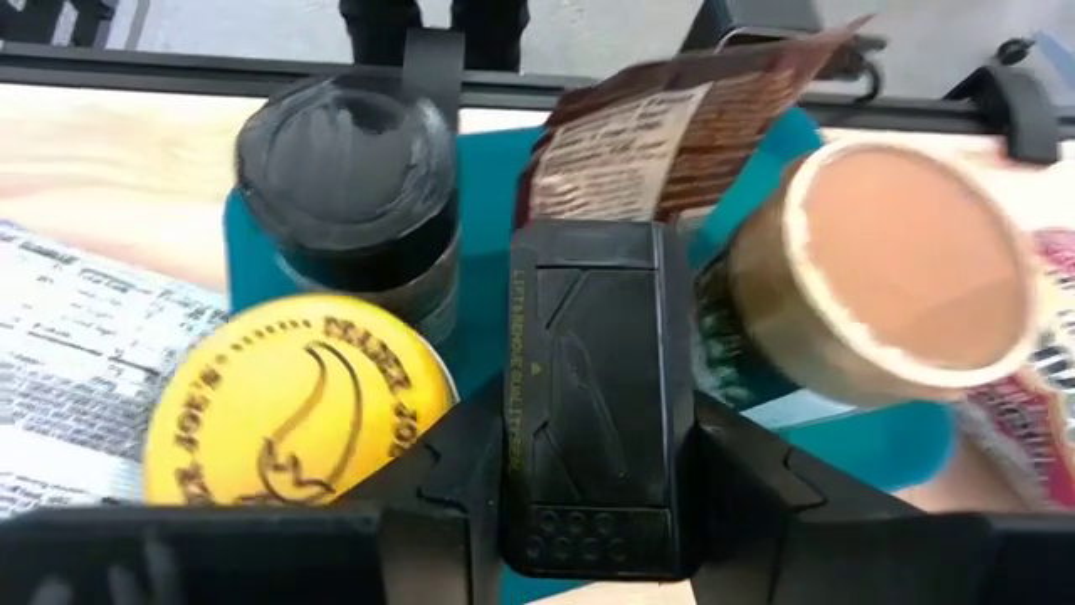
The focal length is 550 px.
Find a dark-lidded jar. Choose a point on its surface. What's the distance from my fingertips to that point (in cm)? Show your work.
Where the fingertips would meet: at (590, 397), depth ≈ 10.9 cm
Dark-lidded jar: at (345, 145), depth ≈ 10.7 cm
Forward = object depth - fingertip depth = 10.7 - 10.9 = -0.2 cm
Right of the fingertips ≈ -4.8 cm
Down from the fingertips ≈ -5.0 cm
Straight-line distance = √(forward² + right² + down²) = √((-0.2)² + (-4.8)² + (-5.0)²) = 6.9 cm
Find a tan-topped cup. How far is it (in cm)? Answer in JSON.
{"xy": [870, 274], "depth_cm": 10.7}
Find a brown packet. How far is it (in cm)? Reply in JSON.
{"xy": [635, 173], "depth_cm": 13.5}
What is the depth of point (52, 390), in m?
0.139
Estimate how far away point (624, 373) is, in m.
0.083
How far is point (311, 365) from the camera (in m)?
0.089
